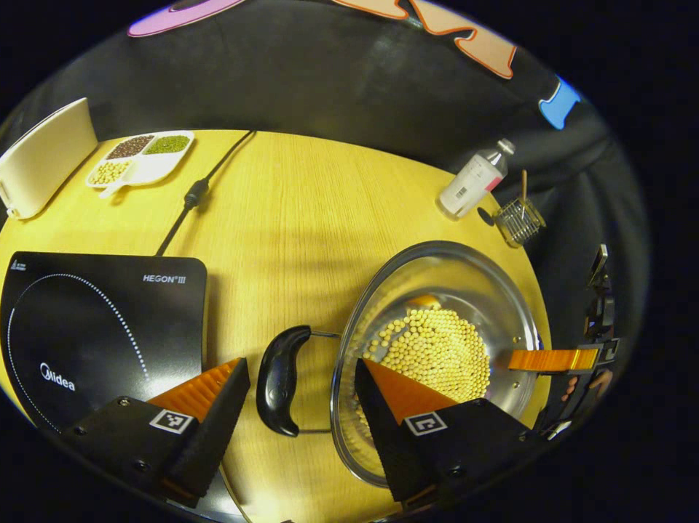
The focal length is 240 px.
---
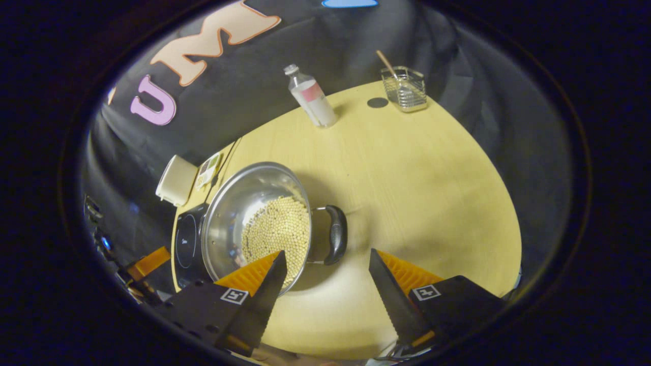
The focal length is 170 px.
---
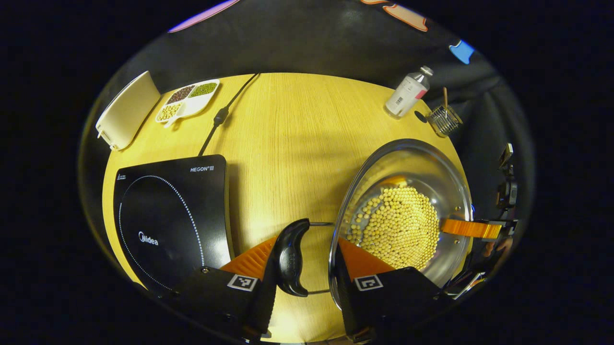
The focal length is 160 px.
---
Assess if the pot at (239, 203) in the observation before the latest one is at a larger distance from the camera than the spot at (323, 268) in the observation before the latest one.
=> yes
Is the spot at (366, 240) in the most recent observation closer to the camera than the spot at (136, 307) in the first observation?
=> no
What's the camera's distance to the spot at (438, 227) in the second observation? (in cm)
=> approximately 18.7 cm
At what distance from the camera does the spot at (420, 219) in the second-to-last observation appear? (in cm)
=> approximately 20.4 cm
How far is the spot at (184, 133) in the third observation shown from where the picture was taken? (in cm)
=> approximately 19.6 cm
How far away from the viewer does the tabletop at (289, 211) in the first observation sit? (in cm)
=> approximately 26.1 cm
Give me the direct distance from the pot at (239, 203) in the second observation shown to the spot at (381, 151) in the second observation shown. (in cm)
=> approximately 31.8 cm
